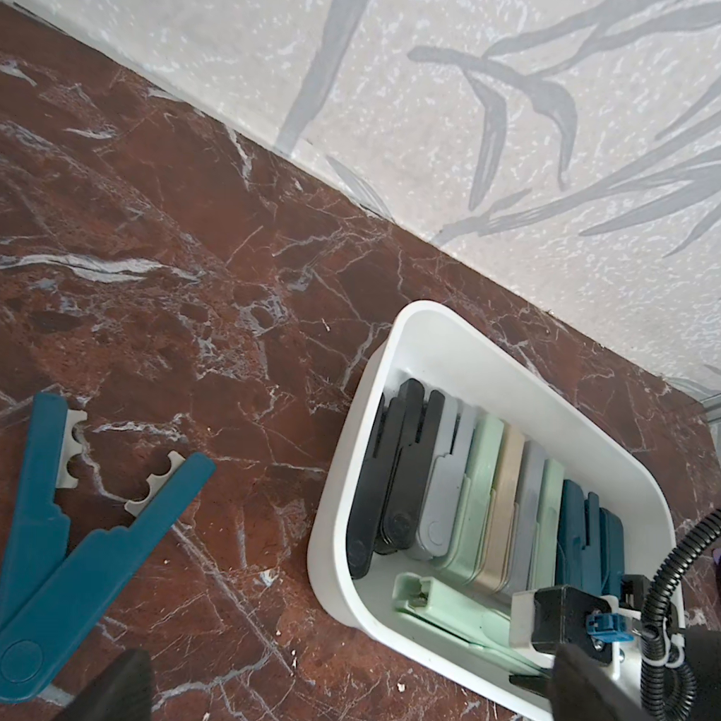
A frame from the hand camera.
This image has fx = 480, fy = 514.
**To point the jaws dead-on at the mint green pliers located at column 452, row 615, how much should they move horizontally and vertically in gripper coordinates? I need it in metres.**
0.066 to the right, 0.163 down

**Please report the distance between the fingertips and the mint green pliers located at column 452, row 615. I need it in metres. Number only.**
0.233

